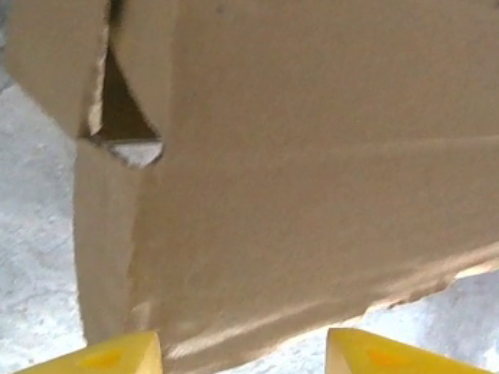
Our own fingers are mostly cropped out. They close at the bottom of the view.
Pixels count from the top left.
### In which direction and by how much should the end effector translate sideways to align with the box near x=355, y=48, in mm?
For the box near x=355, y=48: 25 millimetres to the right.

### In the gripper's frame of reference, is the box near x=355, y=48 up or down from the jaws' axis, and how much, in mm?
The TCP, moving up or down in the end effector's frame to center on the box near x=355, y=48, needs to go 37 millimetres up.

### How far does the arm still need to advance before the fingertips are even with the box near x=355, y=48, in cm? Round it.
Approximately 5 centimetres.

